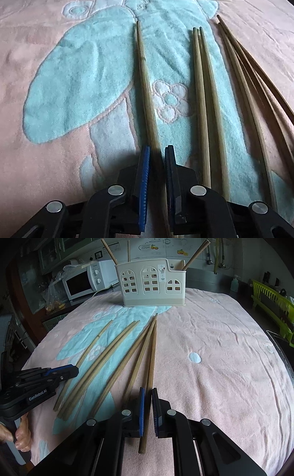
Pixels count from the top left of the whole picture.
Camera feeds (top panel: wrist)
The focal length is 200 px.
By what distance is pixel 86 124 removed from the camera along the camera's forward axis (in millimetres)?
141

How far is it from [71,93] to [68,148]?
1.87 inches

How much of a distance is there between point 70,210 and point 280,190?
5.66 inches

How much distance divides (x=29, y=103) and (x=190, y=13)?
223 millimetres

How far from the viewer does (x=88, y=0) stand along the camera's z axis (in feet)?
0.79

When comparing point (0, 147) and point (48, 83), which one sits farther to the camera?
point (48, 83)

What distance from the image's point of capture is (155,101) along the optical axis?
15.9cm

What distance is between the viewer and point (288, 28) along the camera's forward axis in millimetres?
270

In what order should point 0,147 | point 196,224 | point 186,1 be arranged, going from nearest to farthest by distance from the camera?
point 196,224
point 0,147
point 186,1

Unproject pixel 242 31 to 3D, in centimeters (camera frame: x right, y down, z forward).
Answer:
(12.9, -11.9, 23.2)

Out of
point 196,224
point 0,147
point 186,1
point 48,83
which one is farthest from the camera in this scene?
point 186,1

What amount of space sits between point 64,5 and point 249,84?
0.26 m

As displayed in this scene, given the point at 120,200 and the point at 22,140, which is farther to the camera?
the point at 22,140

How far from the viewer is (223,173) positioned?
0.13 metres

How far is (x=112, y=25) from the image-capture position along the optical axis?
207 mm

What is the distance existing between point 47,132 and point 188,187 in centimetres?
10.3

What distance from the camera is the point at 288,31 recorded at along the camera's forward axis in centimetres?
26.2

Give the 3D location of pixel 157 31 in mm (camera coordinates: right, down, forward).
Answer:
(11, -98, 208)

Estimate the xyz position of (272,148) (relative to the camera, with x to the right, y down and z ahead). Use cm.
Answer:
(10.3, 2.7, 14.3)

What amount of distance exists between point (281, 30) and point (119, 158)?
329 mm

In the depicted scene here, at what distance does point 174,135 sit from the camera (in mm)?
144

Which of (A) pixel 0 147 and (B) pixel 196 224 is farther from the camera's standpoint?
(A) pixel 0 147

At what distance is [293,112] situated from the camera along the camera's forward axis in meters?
0.17
